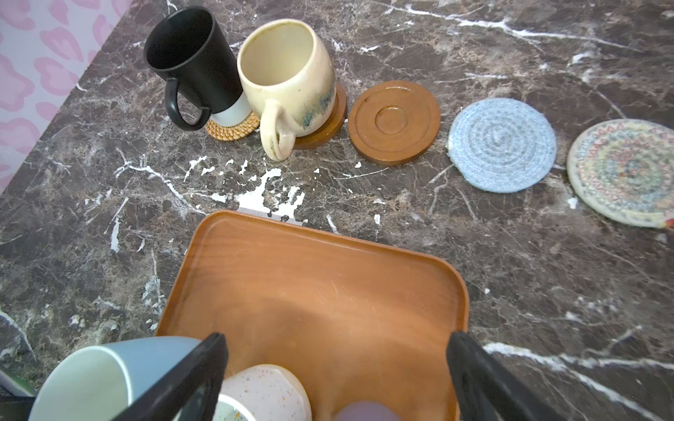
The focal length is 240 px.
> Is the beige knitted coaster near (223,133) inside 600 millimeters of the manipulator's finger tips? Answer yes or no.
Yes
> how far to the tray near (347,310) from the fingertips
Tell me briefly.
Approximately 152 millimeters.
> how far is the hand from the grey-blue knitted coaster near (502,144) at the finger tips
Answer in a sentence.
It measures 270 millimeters.
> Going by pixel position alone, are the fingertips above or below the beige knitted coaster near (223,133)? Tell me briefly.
The fingertips appear below the beige knitted coaster near (223,133) in the picture.
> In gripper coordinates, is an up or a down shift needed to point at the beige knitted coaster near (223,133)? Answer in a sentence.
It's up.
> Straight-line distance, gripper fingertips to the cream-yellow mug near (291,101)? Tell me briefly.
roughly 209 millimeters
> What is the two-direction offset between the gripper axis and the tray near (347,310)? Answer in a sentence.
You'd move 15 millimeters right and 105 millimeters down.
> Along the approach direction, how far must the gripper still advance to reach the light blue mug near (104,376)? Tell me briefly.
Something like 54 millimeters.
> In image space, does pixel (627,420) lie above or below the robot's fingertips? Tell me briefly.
In the photo, pixel (627,420) is below the robot's fingertips.
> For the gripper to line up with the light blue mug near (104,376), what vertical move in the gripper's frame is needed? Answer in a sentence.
You need 110 millimeters down.
